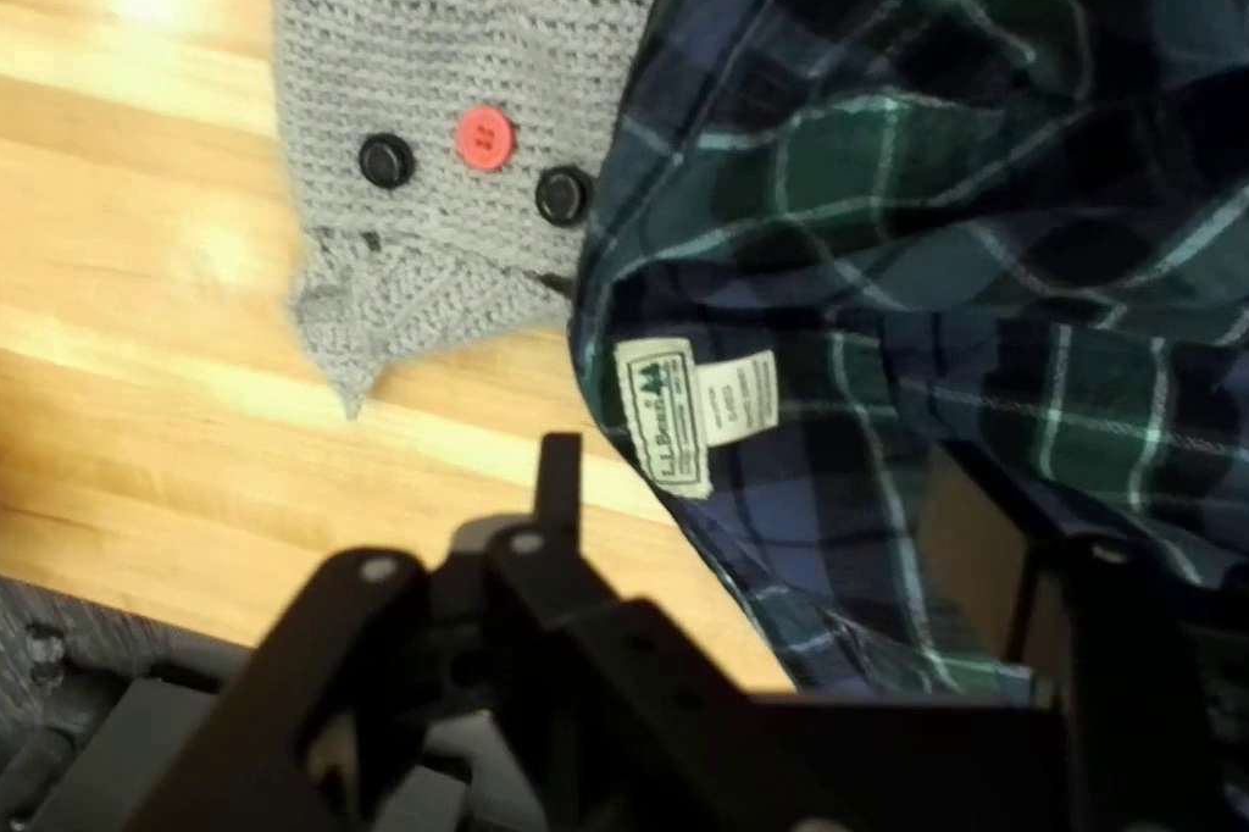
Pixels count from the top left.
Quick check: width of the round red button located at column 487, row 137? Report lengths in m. 0.019 meters
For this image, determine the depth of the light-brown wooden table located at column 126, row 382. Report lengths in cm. 39.3 centimeters
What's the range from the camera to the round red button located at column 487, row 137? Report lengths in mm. 276 millimeters
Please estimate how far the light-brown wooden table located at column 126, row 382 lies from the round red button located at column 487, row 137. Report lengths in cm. 22.3 centimeters
